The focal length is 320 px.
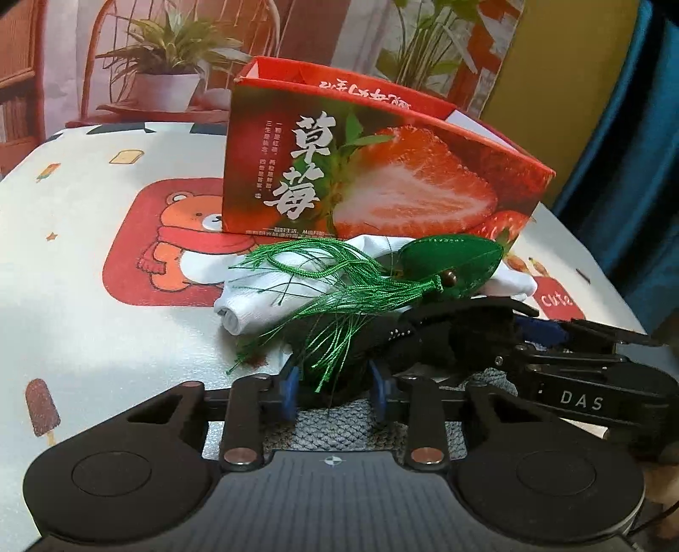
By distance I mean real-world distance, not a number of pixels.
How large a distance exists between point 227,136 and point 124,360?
0.15m

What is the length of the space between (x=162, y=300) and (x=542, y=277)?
387mm

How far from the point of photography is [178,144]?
0.35m

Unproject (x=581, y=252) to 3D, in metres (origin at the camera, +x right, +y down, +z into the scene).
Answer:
(0.454, -0.061, 0.447)

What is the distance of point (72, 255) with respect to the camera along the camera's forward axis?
181 mm

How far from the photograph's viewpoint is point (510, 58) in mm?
501

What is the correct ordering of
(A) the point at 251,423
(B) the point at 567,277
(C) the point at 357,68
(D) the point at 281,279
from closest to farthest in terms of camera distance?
1. (A) the point at 251,423
2. (D) the point at 281,279
3. (B) the point at 567,277
4. (C) the point at 357,68

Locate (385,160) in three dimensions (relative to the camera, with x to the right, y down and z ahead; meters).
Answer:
(0.037, -0.090, 0.214)

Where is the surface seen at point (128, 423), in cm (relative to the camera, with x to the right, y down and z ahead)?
(-5.2, 3.5, 6.2)

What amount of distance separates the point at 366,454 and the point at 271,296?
10.5 cm

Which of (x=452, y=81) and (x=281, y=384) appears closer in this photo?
(x=281, y=384)

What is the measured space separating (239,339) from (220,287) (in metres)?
0.04

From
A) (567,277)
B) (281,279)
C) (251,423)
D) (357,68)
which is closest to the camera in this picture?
(251,423)

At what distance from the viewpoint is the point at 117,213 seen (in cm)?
22.6

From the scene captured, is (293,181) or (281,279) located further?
(293,181)

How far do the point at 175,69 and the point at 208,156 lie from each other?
0.32 meters

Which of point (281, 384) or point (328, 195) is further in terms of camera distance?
point (328, 195)

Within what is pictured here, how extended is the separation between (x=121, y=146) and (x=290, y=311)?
0.36m

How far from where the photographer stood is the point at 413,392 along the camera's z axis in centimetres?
8.8

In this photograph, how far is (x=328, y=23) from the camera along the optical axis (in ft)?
1.44

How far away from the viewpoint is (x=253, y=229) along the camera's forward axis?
0.24 meters

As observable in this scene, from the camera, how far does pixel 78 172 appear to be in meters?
0.26

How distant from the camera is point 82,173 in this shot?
0.26 metres
